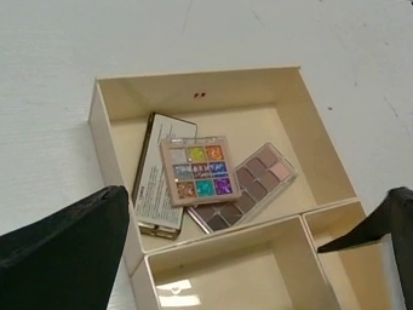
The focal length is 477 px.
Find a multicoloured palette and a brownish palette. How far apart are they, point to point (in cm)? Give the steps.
Multicoloured palette: at (199, 170), depth: about 47.9 cm
Brownish palette: at (255, 182), depth: about 51.6 cm
Offset across the image: about 5.8 cm
Depth offset = 51.6 - 47.9 = 3.7 cm
Total distance = sqrt(offset across the image^2 + depth offset^2) = sqrt(5.8^2 + 3.7^2) = 6.9 cm
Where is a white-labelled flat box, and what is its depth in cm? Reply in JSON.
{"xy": [160, 178], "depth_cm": 46.3}
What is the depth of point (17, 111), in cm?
45.3
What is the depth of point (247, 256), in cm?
47.5
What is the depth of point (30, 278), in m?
0.092
